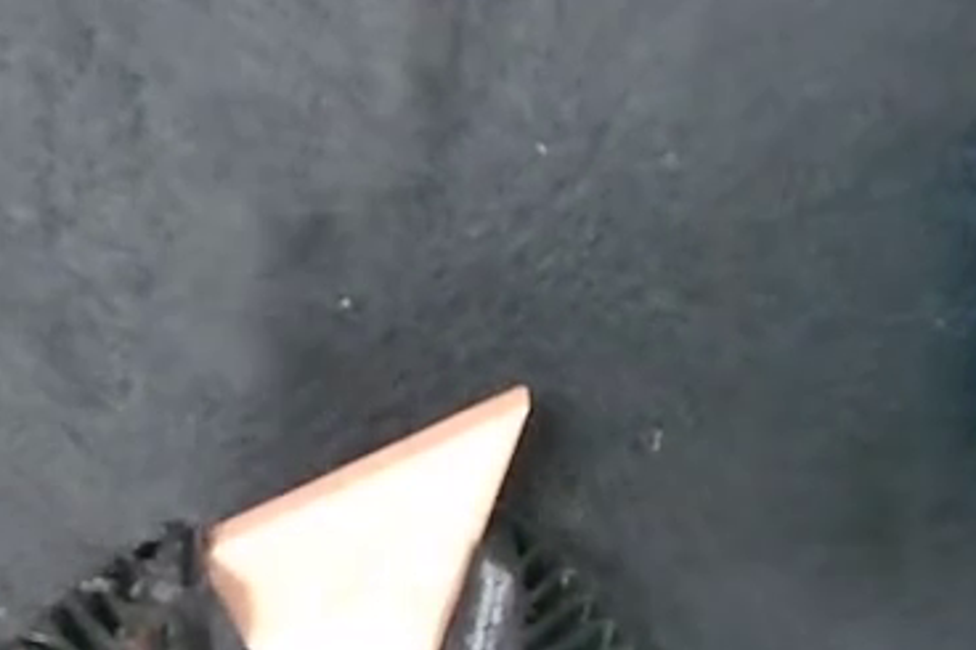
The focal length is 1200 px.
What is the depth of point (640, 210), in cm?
11.8
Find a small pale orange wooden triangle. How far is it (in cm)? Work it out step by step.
Pixel: (369, 574)
Edge pixels: (216, 528), (450, 615)
Size in the image = sqrt((450 - 216)^2 + (615 - 528)^2) = 250 px
Physical size ≈ 2.6 cm
Distance = focal length * physical size / size in the image = 1200 * 2.6 / 250 = 12.5 cm
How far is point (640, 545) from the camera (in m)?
0.130
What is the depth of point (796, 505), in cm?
12.7
